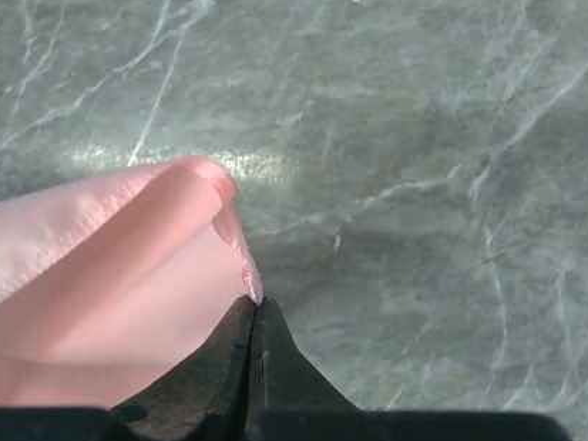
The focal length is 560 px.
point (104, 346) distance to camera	21.8 cm
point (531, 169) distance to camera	33.4 cm
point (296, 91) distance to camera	36.6 cm
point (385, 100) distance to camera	35.3 cm
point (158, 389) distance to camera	8.6 cm
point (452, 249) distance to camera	34.3 cm
